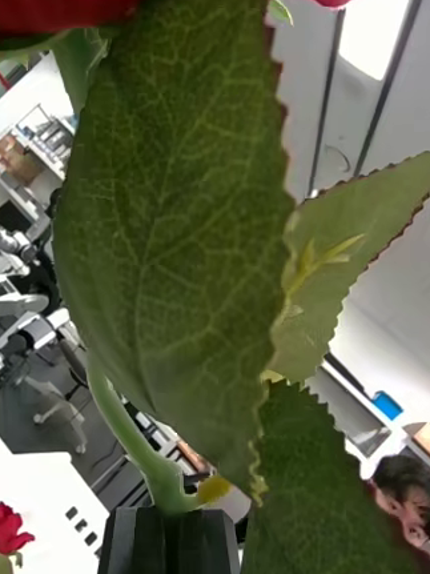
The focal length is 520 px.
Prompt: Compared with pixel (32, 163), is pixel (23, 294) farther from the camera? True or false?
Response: False

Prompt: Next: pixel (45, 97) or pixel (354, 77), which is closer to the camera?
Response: Pixel (354, 77)

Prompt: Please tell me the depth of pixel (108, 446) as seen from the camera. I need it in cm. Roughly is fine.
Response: Roughly 373 cm

